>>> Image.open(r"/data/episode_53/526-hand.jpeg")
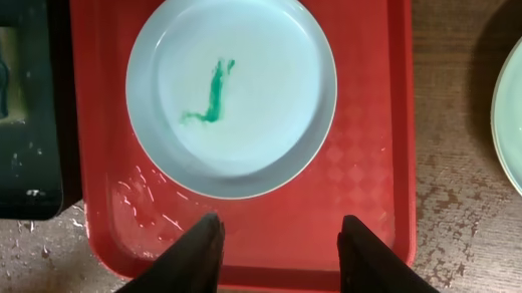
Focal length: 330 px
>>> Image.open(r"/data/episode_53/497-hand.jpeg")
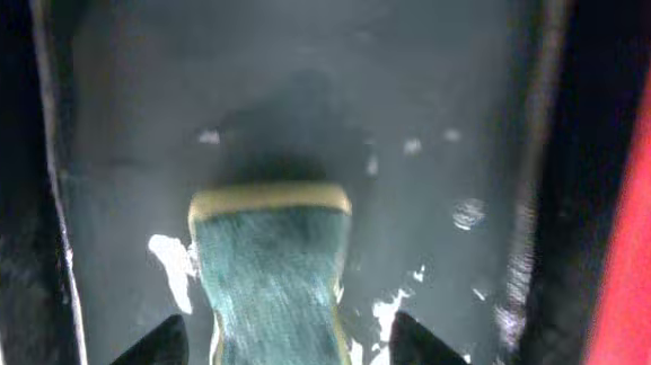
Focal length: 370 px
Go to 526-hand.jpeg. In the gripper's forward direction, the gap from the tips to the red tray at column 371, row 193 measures 6 inches.
